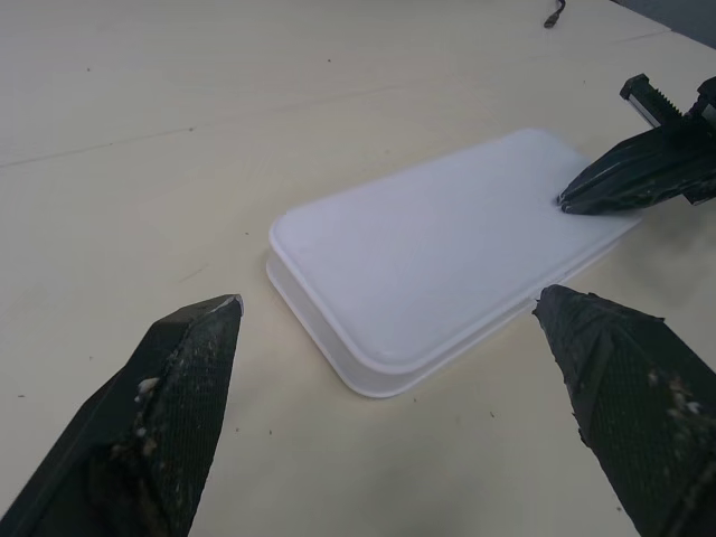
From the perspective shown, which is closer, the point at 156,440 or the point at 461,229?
the point at 156,440

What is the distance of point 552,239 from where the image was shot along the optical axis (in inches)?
8.67

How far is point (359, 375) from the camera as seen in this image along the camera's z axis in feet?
0.566

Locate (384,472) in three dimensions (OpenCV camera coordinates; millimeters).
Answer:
(9, 68, 150)

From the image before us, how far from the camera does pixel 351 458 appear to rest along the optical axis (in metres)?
0.153

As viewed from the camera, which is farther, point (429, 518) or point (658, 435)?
point (429, 518)

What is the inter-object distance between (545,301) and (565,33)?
487mm

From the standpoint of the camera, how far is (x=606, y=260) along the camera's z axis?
242 millimetres

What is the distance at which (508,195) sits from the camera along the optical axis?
0.235m

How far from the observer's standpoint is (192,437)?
72mm

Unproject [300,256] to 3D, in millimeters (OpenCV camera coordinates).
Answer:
(-24, -7, 187)

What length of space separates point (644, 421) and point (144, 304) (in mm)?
175

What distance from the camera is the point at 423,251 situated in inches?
7.74

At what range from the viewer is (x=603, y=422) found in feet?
0.251

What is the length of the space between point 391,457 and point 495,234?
11.5cm

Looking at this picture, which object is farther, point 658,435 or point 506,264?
point 506,264

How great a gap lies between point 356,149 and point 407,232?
0.290 feet
